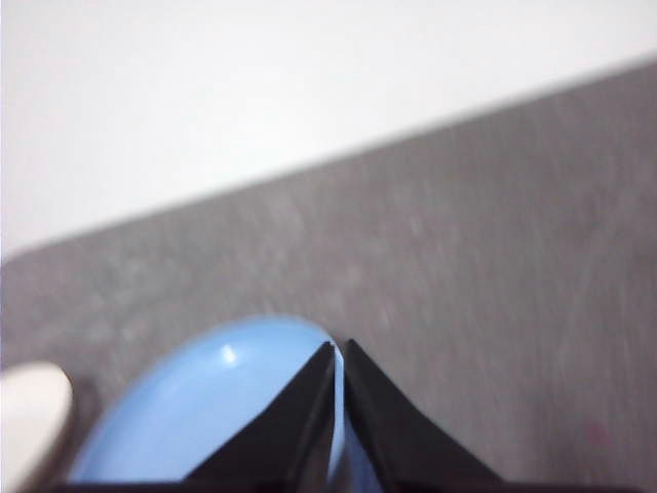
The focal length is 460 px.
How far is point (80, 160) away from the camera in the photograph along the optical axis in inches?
31.02

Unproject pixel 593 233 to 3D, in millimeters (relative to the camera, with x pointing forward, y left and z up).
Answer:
(368, -203, 9)

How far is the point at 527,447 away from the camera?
0.244 metres

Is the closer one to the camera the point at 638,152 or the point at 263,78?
the point at 638,152

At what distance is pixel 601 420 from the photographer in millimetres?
242

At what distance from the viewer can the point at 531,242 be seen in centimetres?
38.5

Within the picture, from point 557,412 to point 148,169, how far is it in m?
0.722

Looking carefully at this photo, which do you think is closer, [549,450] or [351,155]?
[549,450]

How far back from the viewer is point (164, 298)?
0.534 m

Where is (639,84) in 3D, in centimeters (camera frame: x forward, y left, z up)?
(57.2, -37.3, 19.8)

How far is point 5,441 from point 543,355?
433 millimetres

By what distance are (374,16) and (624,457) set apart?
1.902 feet

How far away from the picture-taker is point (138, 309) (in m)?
0.534

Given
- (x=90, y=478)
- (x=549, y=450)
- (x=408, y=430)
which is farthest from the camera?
(x=90, y=478)

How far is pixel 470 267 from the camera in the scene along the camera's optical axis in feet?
1.268

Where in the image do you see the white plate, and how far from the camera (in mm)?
(32, 410), 412 mm

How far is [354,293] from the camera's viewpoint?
16.24 inches

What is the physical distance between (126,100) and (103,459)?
0.570m

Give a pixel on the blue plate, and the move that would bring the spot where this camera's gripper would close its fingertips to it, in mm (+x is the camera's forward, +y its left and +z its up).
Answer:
(205, 406), offset (228, 100, -92)
